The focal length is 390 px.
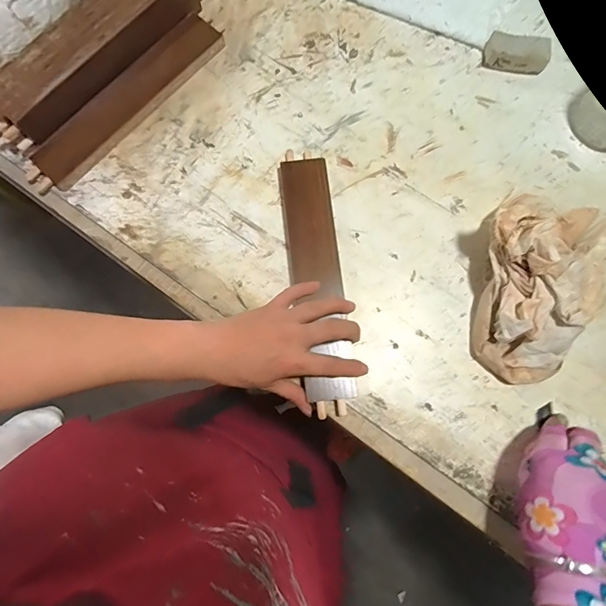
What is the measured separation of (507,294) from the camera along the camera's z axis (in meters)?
0.366

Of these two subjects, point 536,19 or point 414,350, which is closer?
point 414,350

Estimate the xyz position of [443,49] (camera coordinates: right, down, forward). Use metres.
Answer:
(0.171, -0.309, 0.472)

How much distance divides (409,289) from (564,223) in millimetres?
154

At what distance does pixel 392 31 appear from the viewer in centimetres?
47.5

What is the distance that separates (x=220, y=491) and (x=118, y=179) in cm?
35.8

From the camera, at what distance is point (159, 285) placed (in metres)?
0.419

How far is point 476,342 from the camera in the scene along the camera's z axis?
1.273 feet

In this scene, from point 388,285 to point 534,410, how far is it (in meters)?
0.191

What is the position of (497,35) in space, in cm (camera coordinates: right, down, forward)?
(22.7, -31.1, 45.1)

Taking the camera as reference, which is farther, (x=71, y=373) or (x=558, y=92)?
(x=558, y=92)

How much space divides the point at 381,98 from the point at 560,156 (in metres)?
0.216

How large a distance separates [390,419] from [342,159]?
290mm

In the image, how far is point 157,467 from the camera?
234 millimetres

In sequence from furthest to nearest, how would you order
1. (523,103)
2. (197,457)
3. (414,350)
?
1. (523,103)
2. (414,350)
3. (197,457)

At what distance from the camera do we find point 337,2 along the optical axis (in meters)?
0.487

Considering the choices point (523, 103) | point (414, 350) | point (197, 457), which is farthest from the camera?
point (523, 103)

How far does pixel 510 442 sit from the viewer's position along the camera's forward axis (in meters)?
0.382

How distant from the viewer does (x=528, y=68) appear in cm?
46.0

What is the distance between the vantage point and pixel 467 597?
112.3cm

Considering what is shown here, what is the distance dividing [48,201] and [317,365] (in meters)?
0.359

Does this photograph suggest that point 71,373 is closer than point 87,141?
Yes

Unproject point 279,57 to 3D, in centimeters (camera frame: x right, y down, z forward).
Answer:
(-2.8, -29.7, 46.8)
